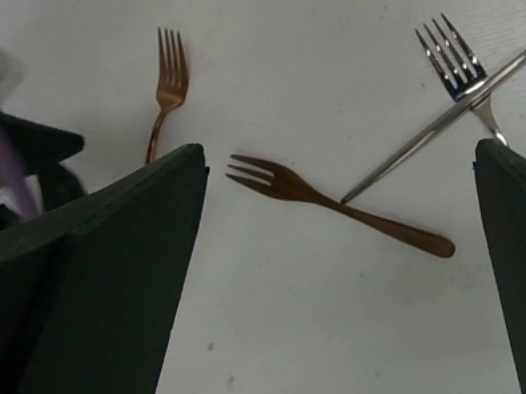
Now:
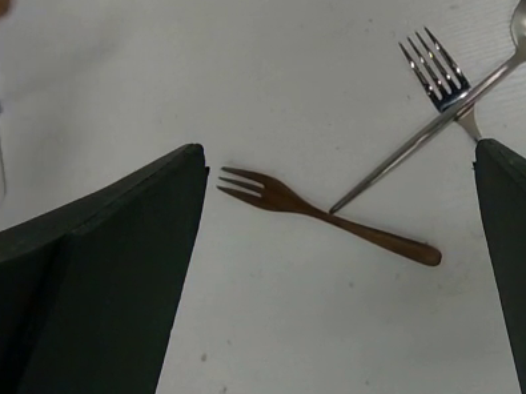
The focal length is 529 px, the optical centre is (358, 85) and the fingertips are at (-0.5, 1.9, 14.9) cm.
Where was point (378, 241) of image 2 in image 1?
[390, 231]
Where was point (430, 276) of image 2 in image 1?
[443, 268]
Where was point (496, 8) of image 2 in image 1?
out of view
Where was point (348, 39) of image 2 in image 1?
[362, 26]
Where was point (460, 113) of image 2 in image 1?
[475, 103]
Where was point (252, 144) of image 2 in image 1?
[262, 132]
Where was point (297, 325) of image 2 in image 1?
[306, 316]
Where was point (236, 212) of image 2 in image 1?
[245, 200]
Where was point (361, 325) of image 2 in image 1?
[372, 317]
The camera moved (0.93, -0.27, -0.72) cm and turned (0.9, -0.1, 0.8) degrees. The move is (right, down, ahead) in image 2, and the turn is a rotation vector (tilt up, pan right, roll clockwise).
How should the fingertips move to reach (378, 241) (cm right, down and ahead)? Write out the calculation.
Match in image 1: (390, 231)
Lens distortion: small
Without the rotation = (390, 231) rotated by (-0.9, 0.1, -0.8) degrees = (393, 240)
Shift in x = 393 - 378 = 15 px
Pixels from centre = 393 - 358 = 35 px
Depth = (focal length * move right - pixels from centre * move ahead) / shift = (529 * 0.93 - 35 * (-0.72)) / 15 = (491.97 - (-25.2)) / 15 = 517.17 / 15 = 34.5 cm
Right of the camera = (x - centre x) * depth / focal length = (378 - 358) * 34.5 / 529 = 1.3 cm
Down from the camera = (y - centre y) * depth / focal length = (241 - 85) * 34.5 / 529 = 10.2 cm
From the fingertips = (right, down, depth) - fingertips = (1.3, 10.2, 34.5) - (-0.5, 1.9, 14.9) = (1.8, 8.3, 19.6) cm
Is that point where the fingertips would close? no
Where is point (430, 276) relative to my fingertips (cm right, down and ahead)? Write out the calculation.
Match in image 1: (443, 268)
Lens distortion: small
Without the rotation = (443, 268) rotated by (-0.9, 0.1, -0.8) degrees = (447, 276)
Shift in x = 447 - 430 = 17 px
Pixels from centre = 447 - 358 = 89 px
Depth = (focal length * move right - pixels from centre * move ahead) / shift = (529 * 0.93 - 89 * (-0.72)) / 17 = (491.97 - (-64.08)) / 17 = 556.05 / 17 = 32.7 cm
Right of the camera = (x - centre x) * depth / focal length = (430 - 358) * 32.7 / 529 = 4.5 cm
Down from the camera = (y - centre y) * depth / focal length = (276 - 85) * 32.7 / 529 = 11.8 cm
From the fingertips = (right, down, depth) - fingertips = (4.5, 11.8, 32.7) - (-0.5, 1.9, 14.9) = (5.0, 9.9, 17.8) cm
Is that point where the fingertips would close? no
